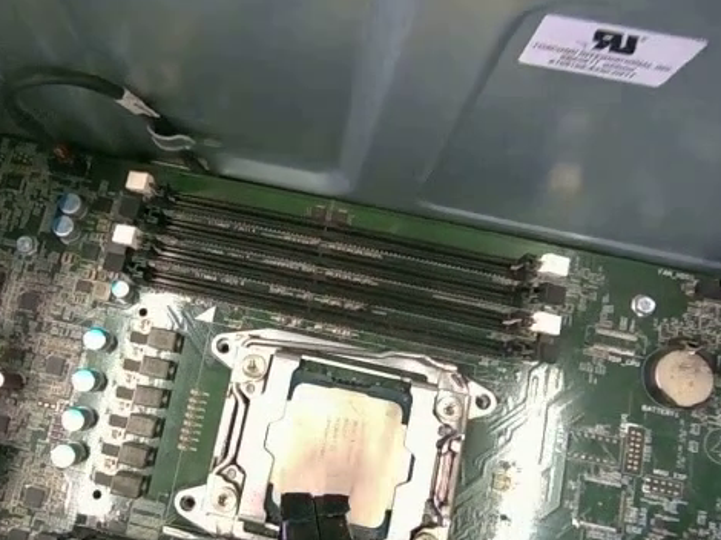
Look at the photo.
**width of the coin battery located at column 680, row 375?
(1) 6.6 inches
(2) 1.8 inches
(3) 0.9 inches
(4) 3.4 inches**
3

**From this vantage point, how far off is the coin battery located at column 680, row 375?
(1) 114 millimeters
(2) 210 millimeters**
2

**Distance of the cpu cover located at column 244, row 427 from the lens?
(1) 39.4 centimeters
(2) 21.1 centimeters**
2

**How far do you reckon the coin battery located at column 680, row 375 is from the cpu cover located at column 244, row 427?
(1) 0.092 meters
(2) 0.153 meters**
2

